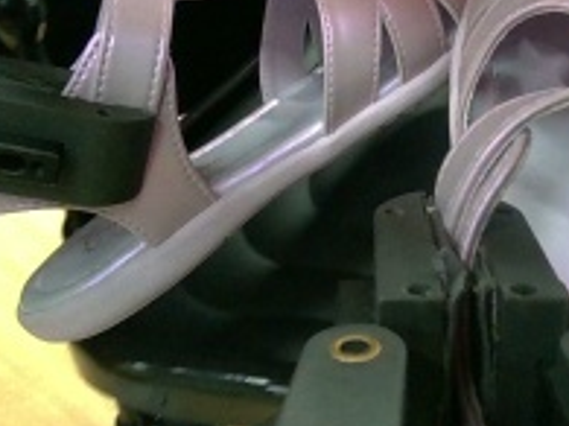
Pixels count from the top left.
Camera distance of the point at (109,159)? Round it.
About 0.15 m from the camera.

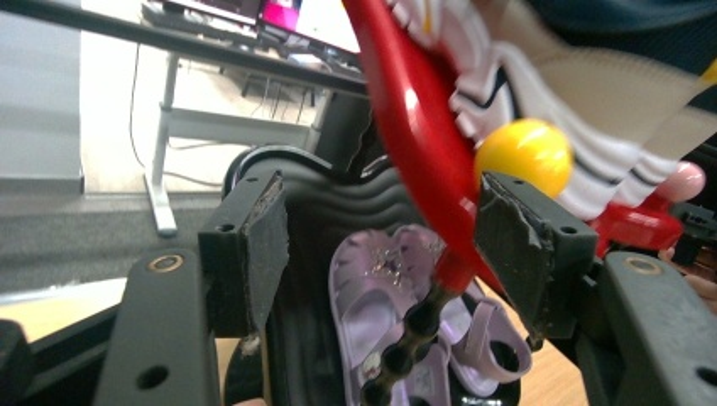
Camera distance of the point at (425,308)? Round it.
About 0.17 m from the camera.

